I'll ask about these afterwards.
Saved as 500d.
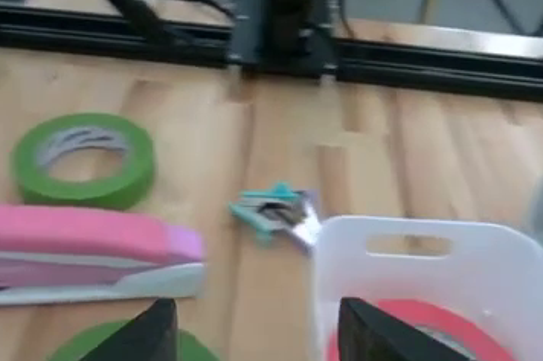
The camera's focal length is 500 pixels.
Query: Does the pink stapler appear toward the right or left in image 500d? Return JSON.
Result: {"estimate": "left"}
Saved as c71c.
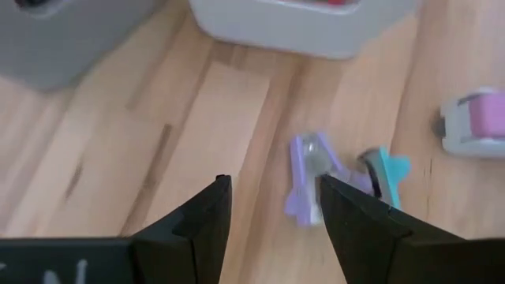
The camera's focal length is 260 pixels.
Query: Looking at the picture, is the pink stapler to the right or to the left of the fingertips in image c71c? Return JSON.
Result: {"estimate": "right"}
